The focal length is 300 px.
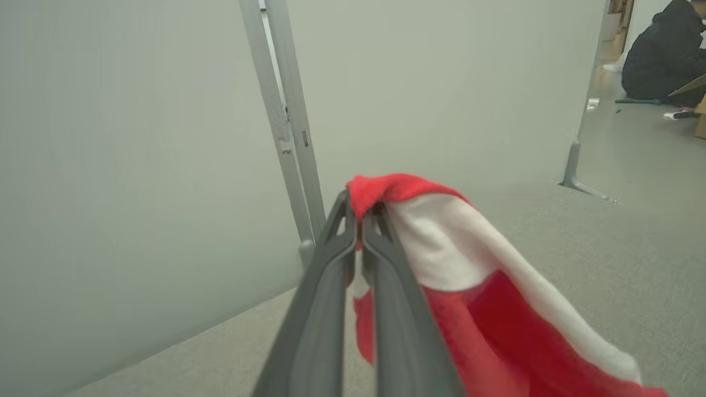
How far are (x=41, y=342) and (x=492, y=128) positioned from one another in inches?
44.46

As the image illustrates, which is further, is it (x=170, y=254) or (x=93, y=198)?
(x=170, y=254)

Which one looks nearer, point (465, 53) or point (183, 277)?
point (183, 277)

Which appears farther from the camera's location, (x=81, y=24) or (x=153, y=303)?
(x=153, y=303)

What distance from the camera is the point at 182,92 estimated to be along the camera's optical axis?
0.477 metres

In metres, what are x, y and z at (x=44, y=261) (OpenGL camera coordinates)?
(-0.518, -0.107, -0.473)

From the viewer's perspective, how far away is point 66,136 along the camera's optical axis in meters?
0.426

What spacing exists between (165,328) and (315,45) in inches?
25.86

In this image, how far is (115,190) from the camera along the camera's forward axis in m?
0.486

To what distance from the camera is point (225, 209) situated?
590 mm

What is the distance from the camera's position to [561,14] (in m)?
0.785

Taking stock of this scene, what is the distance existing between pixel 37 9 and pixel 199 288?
1.737 ft

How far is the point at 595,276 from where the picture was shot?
407 mm

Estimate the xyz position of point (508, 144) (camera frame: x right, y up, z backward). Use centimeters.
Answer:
(47.8, 16.6, -90.6)

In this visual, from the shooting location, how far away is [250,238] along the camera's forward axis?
25.23 inches

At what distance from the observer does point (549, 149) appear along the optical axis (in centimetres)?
99.3

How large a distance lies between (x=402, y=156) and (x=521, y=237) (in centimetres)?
33.9
